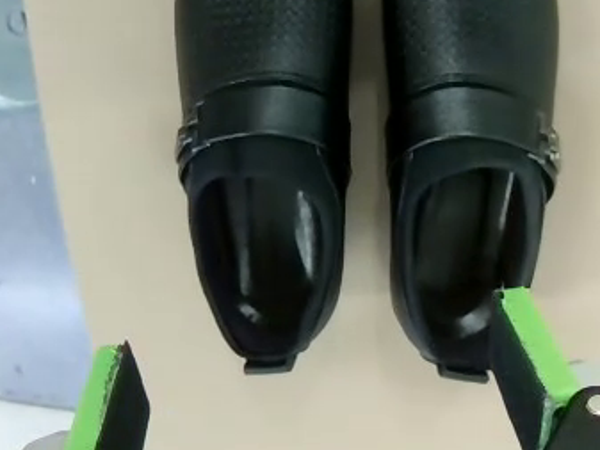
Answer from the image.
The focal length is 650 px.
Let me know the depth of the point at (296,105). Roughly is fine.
26 cm.
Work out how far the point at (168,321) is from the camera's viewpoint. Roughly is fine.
42 cm.
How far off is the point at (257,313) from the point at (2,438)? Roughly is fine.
188 cm.
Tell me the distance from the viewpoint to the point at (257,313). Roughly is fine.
30 cm.
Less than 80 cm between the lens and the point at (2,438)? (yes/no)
No.
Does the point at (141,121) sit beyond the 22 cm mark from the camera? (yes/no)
Yes.
